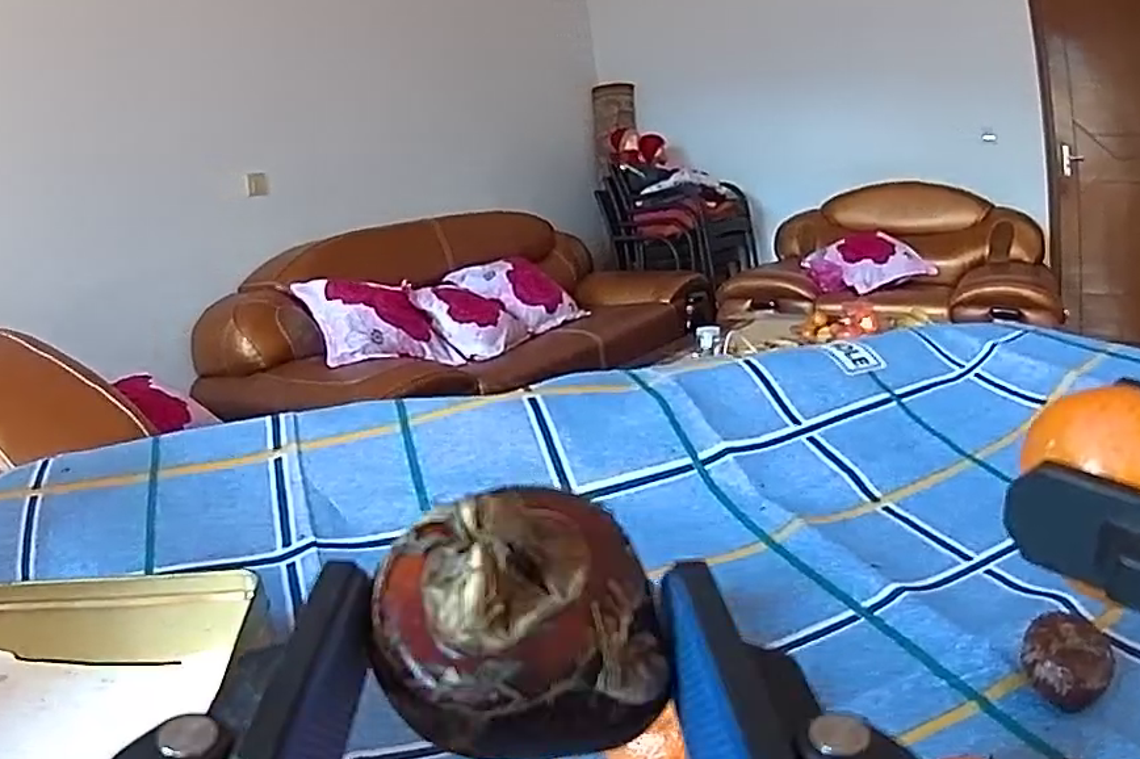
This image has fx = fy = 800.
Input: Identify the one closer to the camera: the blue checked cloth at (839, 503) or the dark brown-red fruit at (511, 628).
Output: the dark brown-red fruit
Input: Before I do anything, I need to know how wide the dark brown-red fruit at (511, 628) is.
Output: 1.5 inches
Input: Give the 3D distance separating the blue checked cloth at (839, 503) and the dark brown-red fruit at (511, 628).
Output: 14.1 inches
